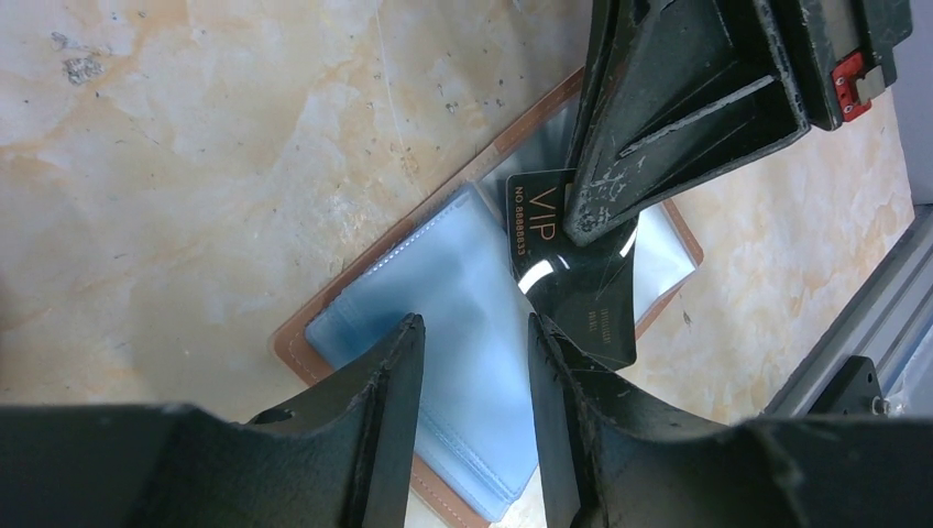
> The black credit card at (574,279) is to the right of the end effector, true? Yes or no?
Yes
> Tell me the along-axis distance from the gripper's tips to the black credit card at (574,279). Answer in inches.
1.2in
